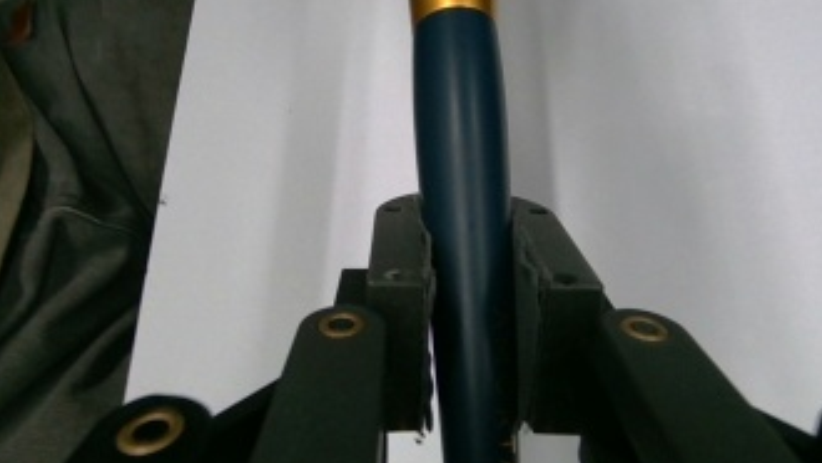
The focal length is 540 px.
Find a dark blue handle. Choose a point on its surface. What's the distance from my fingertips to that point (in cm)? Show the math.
Where the fingertips would meet: at (448, 230), depth ≈ 11.2 cm
Dark blue handle: at (464, 150), depth ≈ 8.8 cm
Forward = object depth - fingertip depth = 8.8 - 11.2 = -2.4 cm
Right of the fingertips ≈ 0.1 cm
Down from the fingertips ≈ -1.4 cm
Straight-line distance = √(forward² + right² + down²) = √((-2.4)² + 0.1² + (-1.4)²) = 2.8 cm
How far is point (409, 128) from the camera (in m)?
0.215
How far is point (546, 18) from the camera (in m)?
0.237
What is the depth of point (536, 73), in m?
0.226
